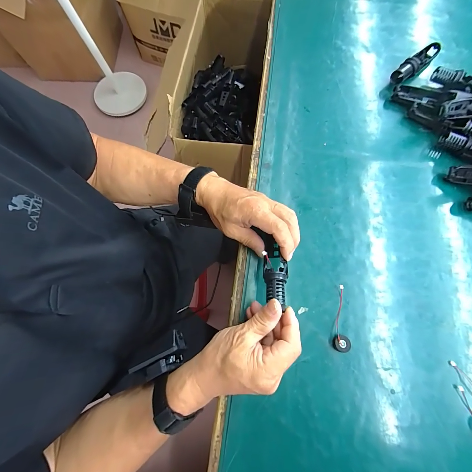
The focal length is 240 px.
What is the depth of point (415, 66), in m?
0.421
